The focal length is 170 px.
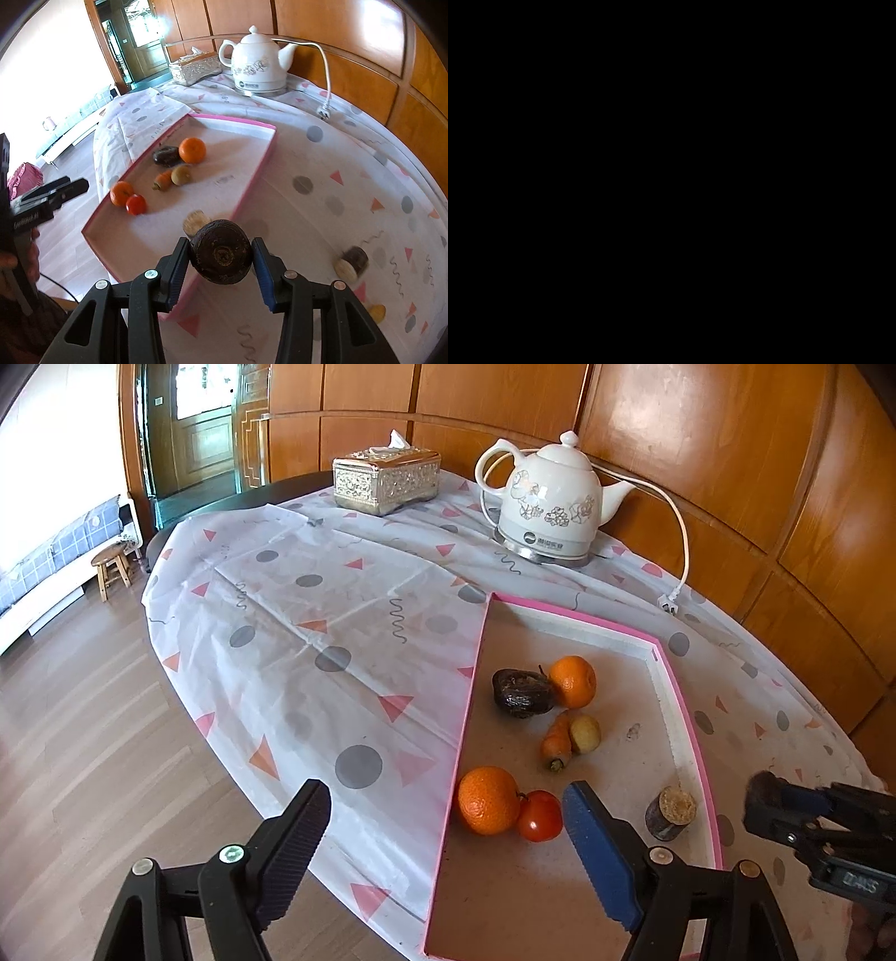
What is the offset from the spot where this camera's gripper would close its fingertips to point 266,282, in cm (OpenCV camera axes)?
(2.2, 0.7, -5.3)

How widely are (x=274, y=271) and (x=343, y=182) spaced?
21.4 cm

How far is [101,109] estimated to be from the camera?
5.202ft

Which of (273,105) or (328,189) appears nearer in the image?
(328,189)

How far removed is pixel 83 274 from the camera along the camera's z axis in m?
0.718

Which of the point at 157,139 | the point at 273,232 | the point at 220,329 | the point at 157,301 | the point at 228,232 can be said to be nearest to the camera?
the point at 157,301

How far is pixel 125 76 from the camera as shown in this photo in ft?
9.485

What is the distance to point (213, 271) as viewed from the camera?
0.101 m

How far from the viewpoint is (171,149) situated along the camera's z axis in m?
0.261

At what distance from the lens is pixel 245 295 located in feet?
0.507

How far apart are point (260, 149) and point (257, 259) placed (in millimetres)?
202

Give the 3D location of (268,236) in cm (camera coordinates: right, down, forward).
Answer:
(5.4, 4.7, 18.8)

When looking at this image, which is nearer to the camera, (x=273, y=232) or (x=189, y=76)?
(x=273, y=232)

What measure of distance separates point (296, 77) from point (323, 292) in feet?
1.715

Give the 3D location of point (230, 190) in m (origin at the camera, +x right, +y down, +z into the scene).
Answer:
(0.014, -0.007, 0.228)

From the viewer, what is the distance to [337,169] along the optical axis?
0.224 m

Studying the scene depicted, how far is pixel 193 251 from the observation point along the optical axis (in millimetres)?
106

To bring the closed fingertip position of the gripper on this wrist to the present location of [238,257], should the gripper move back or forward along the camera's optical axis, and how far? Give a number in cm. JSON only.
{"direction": "back", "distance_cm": 2.4}

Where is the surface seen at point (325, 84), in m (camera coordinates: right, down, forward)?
(0.277, -0.295, 0.320)

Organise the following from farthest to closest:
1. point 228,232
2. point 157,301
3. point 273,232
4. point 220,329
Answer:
1. point 273,232
2. point 220,329
3. point 228,232
4. point 157,301

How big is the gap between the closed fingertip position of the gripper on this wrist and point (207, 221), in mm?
52

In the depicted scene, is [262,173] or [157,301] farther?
[262,173]

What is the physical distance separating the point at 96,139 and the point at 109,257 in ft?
1.513

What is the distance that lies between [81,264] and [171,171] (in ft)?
3.499

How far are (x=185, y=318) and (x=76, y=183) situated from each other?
7.49 inches

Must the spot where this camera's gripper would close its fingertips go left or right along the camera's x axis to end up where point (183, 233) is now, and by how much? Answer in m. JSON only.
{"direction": "left", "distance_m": 0.045}

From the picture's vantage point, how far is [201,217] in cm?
18.5
